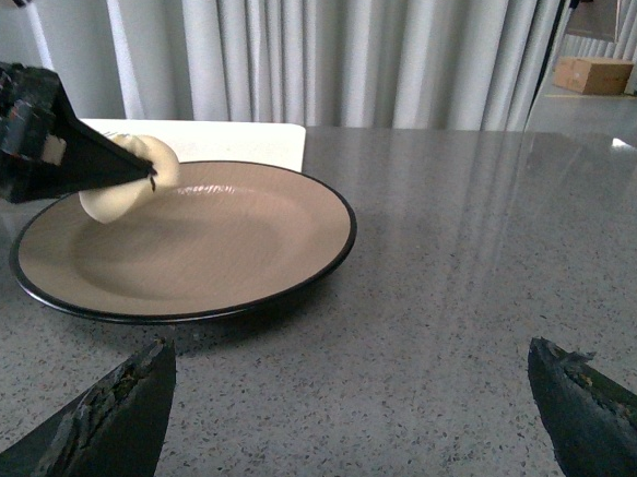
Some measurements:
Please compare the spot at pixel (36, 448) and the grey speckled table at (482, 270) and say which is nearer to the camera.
The spot at pixel (36, 448).
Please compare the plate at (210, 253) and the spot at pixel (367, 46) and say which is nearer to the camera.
The plate at (210, 253).
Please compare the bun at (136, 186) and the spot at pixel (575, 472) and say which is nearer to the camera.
The spot at pixel (575, 472).
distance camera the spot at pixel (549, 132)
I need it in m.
It's 0.729 metres away.
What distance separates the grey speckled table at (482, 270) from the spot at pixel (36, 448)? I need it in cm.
That's roughly 33.3 centimetres.
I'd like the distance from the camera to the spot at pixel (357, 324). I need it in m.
0.281 metres or so.
